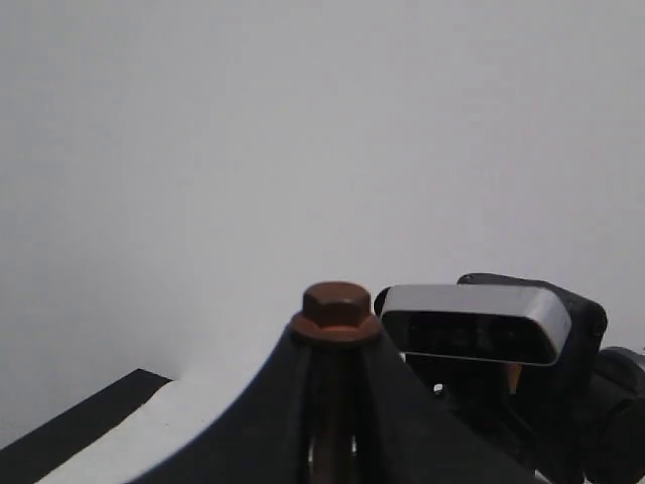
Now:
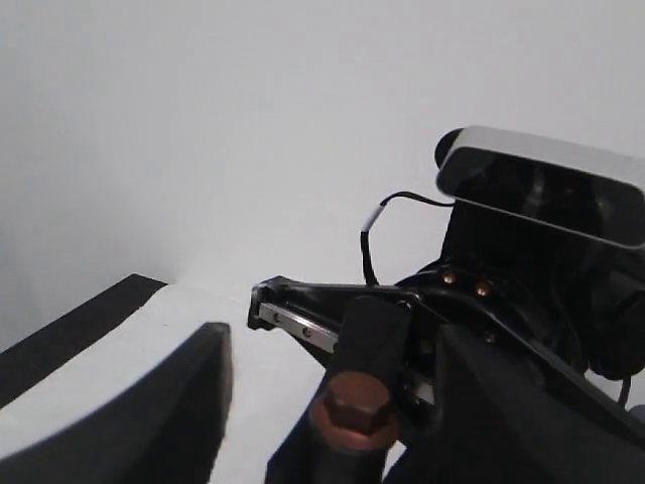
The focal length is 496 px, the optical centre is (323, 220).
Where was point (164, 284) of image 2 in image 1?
[168, 380]
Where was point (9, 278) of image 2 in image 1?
[14, 372]
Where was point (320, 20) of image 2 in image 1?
[329, 133]
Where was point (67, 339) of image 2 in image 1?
[66, 437]
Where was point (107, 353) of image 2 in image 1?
[105, 454]
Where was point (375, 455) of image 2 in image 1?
moved
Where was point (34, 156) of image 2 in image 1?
[55, 251]
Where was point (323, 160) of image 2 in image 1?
[329, 259]
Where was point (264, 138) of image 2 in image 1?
[274, 237]
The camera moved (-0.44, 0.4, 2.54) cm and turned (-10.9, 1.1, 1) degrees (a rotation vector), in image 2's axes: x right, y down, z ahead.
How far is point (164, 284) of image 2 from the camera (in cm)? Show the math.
Same point in image 1: (168, 380)
Lens distortion: small
With the camera's turn undone = (168, 380) rotated by (10.9, -1.1, -1) degrees = (166, 284)
Parallax in x = 166 − 164 = 2 px, too small to triangulate
Estimated depth ≈ 85.1 cm
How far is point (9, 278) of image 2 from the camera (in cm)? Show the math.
Same point in image 1: (14, 372)
Lens distortion: small
With the camera's turn undone = (14, 372) rotated by (10.9, -1.1, -1) degrees = (15, 280)
Parallax in x = 15 − 9 = 6 px, too small to triangulate
Estimated depth ≈ 91.6 cm
